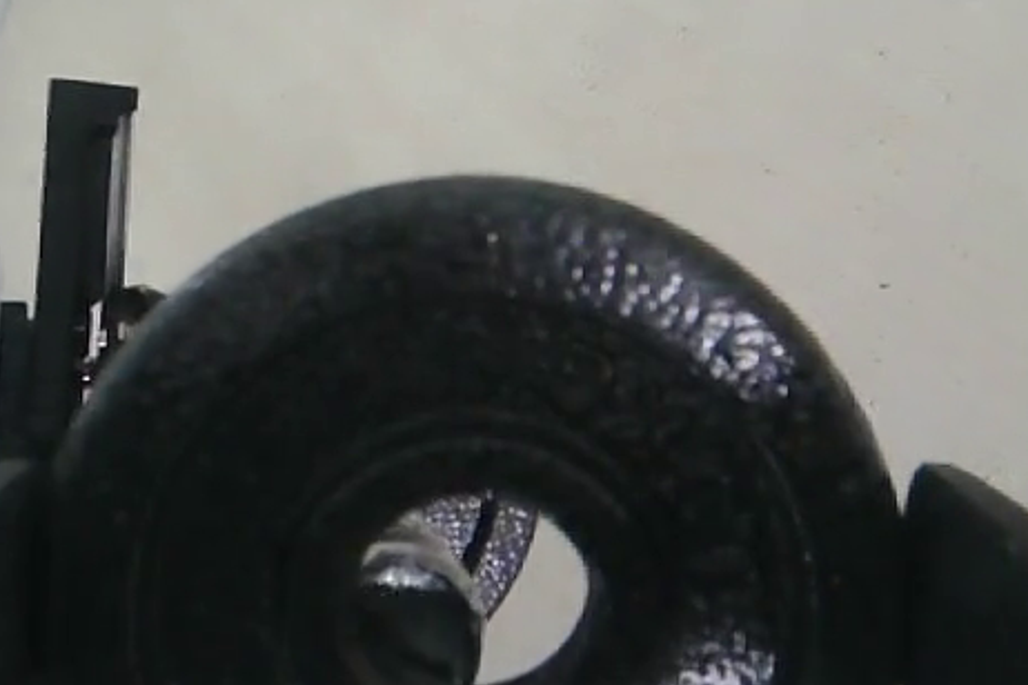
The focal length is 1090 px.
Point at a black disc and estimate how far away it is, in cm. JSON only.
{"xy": [535, 343], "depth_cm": 10.0}
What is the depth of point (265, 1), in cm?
55.1
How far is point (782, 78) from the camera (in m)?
0.314
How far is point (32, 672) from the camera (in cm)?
11.0
